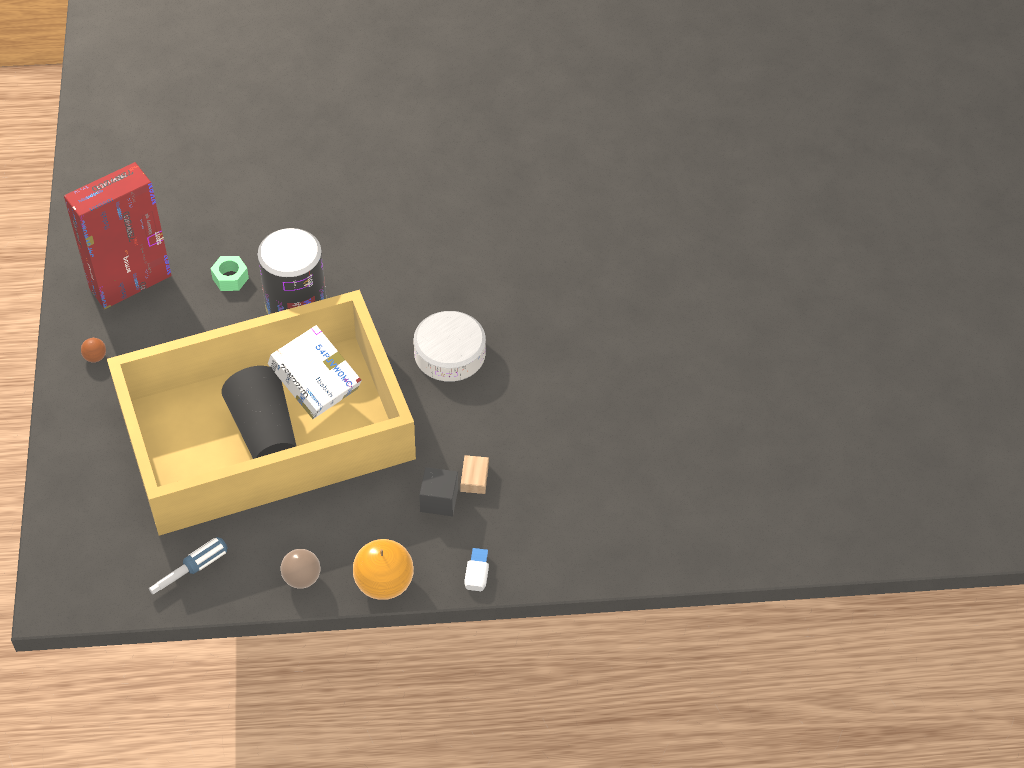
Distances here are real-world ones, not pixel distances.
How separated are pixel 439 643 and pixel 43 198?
114.9 centimetres

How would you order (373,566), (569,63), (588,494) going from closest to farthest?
(373,566) < (588,494) < (569,63)

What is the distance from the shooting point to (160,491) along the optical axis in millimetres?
1912

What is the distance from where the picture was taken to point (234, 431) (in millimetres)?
2046

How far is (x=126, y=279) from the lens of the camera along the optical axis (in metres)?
2.136

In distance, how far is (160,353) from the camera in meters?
2.021

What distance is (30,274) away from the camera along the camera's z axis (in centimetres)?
308.7

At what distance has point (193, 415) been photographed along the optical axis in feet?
6.752

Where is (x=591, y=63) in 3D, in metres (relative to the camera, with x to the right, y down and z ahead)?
(0.108, -0.436, 2.415)

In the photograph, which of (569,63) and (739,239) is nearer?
(739,239)

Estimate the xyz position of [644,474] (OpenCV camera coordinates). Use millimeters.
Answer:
(151, 103, 2025)

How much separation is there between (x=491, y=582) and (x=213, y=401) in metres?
0.402

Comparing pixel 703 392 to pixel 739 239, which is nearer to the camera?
pixel 703 392

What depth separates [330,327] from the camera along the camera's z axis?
82.50 inches

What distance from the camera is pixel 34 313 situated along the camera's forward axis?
3.037m

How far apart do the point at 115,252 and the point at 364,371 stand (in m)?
0.324
